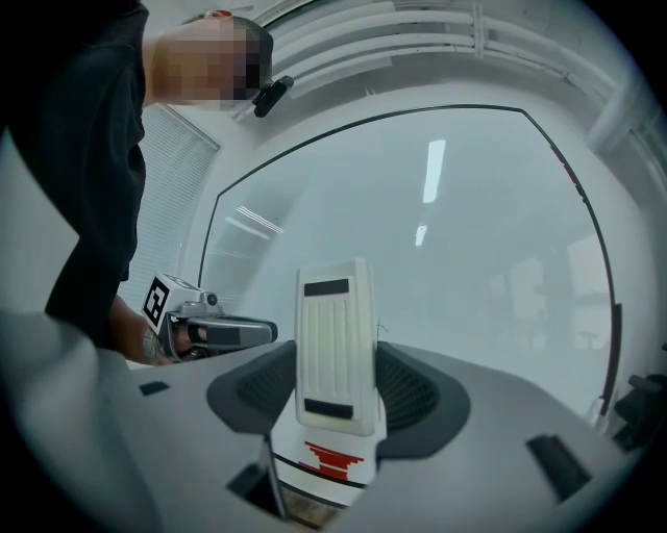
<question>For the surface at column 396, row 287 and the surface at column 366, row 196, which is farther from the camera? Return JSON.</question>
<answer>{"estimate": "surface at column 366, row 196"}</answer>
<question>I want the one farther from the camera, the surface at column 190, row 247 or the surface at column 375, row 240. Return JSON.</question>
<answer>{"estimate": "surface at column 190, row 247"}</answer>
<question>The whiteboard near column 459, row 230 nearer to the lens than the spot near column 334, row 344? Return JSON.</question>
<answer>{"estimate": false}</answer>
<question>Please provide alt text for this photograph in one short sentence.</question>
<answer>A fisheye view from a gripper in a bright room, with a person in a dark shirt standing at the left.</answer>
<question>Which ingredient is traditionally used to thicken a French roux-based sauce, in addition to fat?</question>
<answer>Wheat flour</answer>
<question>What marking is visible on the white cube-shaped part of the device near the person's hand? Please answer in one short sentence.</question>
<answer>It bears a black and white square fiducial marker.</answer>
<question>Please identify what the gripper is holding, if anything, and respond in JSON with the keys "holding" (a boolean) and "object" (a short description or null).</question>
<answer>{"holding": true, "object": "white rectangular object with rounded corners"}</answer>
